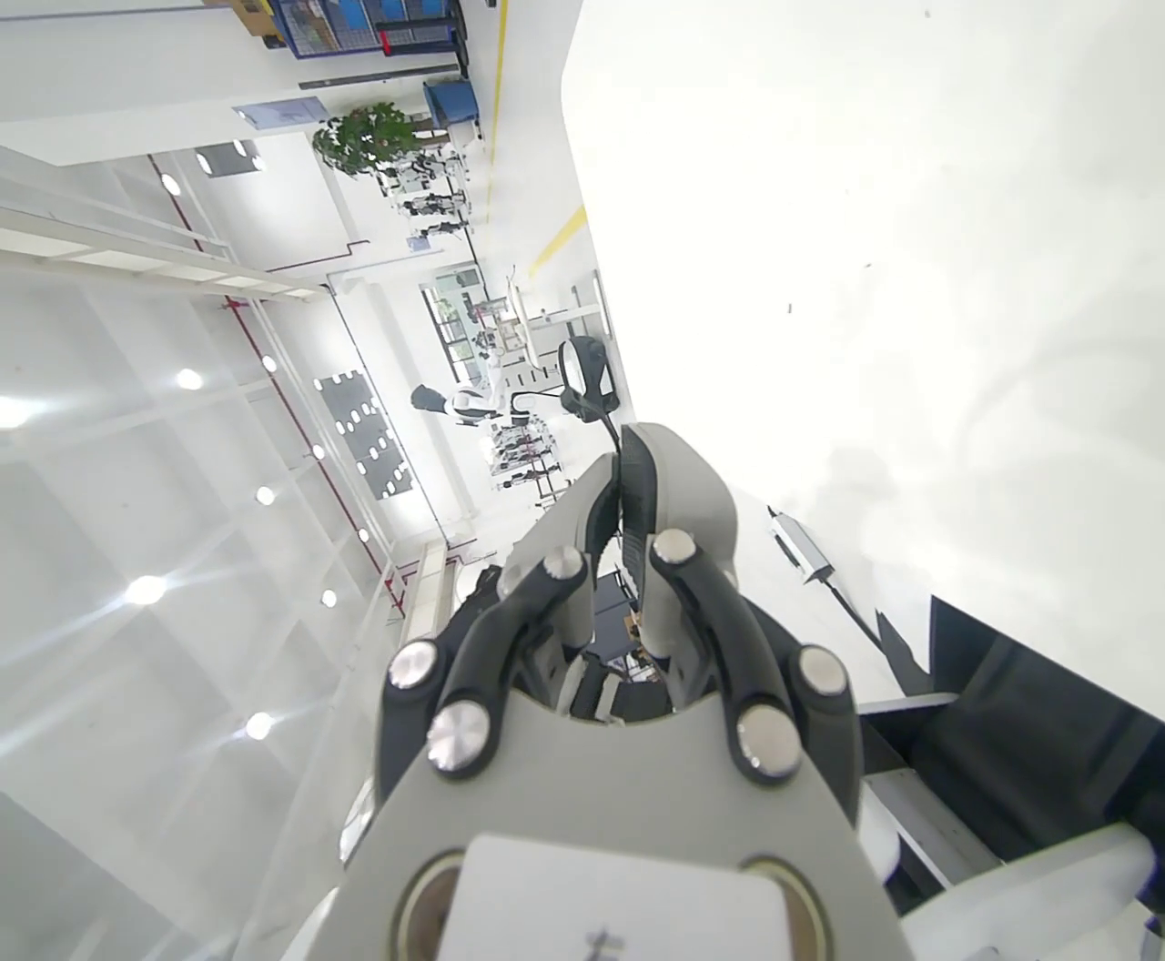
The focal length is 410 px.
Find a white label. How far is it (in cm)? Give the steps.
Pixel: (528, 899)
Edges: (454, 898), (782, 898)
Apparent size = 782 − 454 = 328 px
Actual size ≈ 3.6 cm
Depth = focal length × actual size / apparent size = 410 × 3.6 / 328 = 4.5 cm
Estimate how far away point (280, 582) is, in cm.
498.6
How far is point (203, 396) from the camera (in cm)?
507.7
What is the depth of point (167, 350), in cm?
489.4
